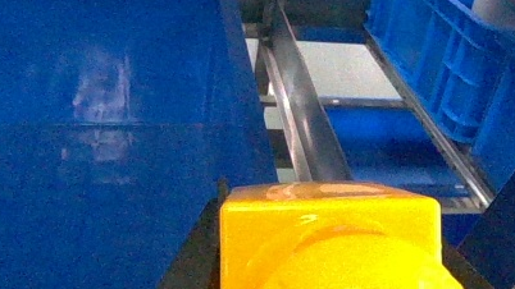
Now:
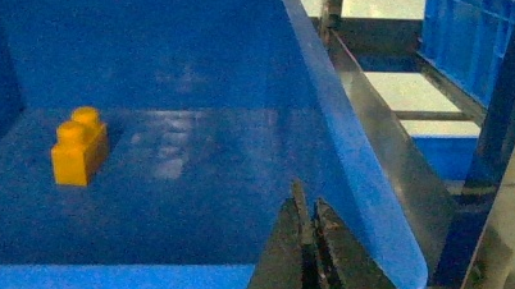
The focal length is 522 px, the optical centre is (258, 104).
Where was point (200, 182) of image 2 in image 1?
[134, 232]
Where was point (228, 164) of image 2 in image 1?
[165, 205]
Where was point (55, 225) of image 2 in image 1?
out of view
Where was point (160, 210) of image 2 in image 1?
[91, 274]
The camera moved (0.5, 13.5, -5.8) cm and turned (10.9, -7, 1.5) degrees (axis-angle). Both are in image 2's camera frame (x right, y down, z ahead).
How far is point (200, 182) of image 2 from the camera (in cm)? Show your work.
Match in image 1: (134, 232)
Lens distortion: small
With the camera's turn undone = (134, 232) rotated by (-10.9, 7, -1.5) degrees = (199, 342)
Parallax in y = 342 - 182 = 160 px
Pixels from centre = 342 - 104 = 238 px
Depth = (focal length × move down - pixels from centre × move ahead) / parallax = (522 × 13.5 - 238 × (-5.8)) / 160 = (7047 - (-1380.4)) / 160 = 8427.4 / 160 = 52.7 cm
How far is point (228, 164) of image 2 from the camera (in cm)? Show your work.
Match in image 1: (165, 205)
Lens distortion: small
With the camera's turn undone = (165, 205) rotated by (-10.9, 7, -1.5) degrees = (231, 313)
Parallax in y = 313 - 164 = 149 px
Pixels from centre = 313 - 104 = 209 px
Depth = (focal length × move down - pixels from centre × move ahead) / parallax = (522 × 13.5 - 209 × (-5.8)) / 149 = (7047 - (-1212.2)) / 149 = 8259.2 / 149 = 55.4 cm
